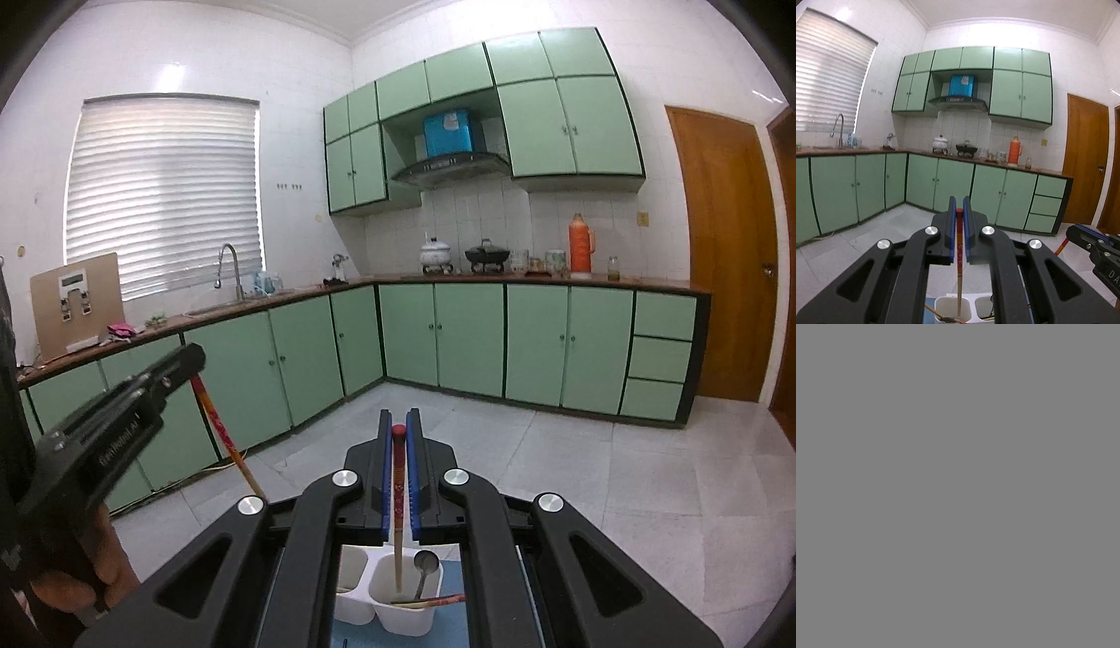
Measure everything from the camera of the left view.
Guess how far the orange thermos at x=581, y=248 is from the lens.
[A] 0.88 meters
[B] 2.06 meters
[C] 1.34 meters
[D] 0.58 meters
C
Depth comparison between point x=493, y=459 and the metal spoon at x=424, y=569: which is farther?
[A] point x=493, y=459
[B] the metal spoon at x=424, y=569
A
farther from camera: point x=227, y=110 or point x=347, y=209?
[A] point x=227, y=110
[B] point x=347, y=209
B
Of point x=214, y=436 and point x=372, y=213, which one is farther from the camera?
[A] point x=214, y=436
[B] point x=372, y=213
B
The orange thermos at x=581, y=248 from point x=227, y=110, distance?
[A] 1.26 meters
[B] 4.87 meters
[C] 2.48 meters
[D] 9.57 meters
C
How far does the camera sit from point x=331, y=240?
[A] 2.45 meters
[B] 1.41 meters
A
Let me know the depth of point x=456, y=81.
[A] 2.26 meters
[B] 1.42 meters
B
